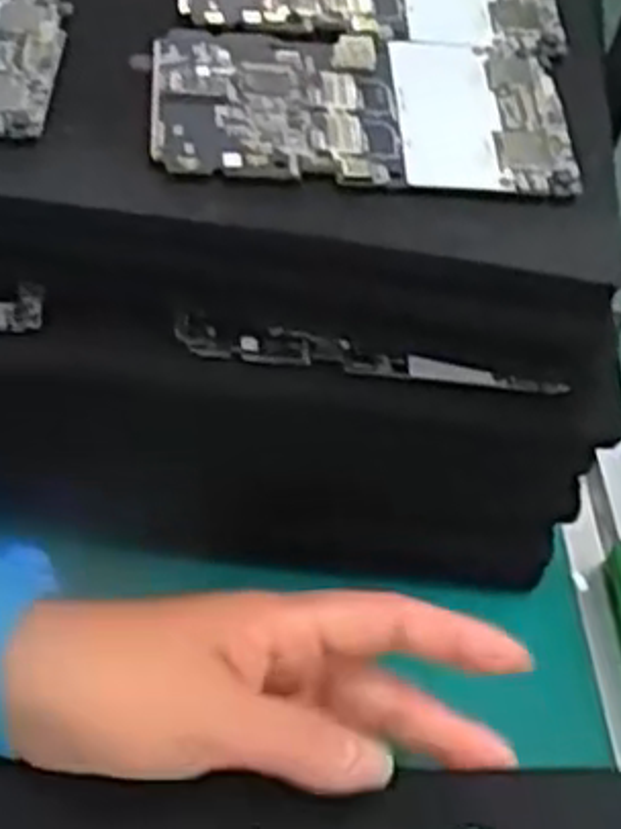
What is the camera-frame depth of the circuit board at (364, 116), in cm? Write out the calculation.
Edge pixels: (151, 100), (567, 124)
Actual span parallel to the image plane ≈ 13.2 cm
Span in the image = √((567 − 151)² + (124 − 100)²) = 417 px
Focal length ≈ 1250 px
Distance = focal length × actual span / span in the image = 1250 × 13.2 / 417 = 39.6 cm
